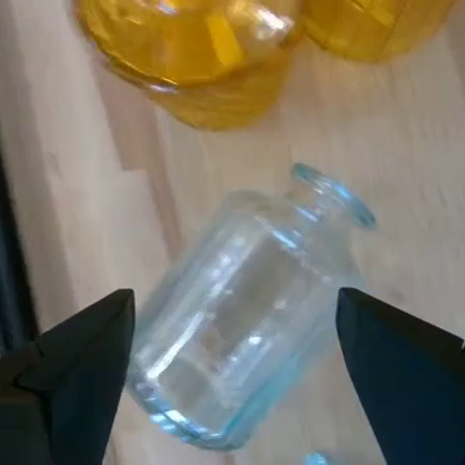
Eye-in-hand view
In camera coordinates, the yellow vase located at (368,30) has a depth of fifteen centimetres.
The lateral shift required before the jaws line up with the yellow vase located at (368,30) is five centimetres right.
